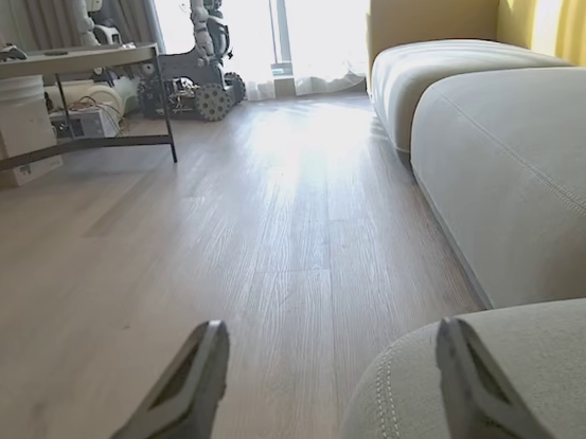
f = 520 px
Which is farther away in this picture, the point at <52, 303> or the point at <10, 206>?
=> point at <10, 206>
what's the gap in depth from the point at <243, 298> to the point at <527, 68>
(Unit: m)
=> 0.2
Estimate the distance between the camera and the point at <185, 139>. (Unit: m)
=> 2.7
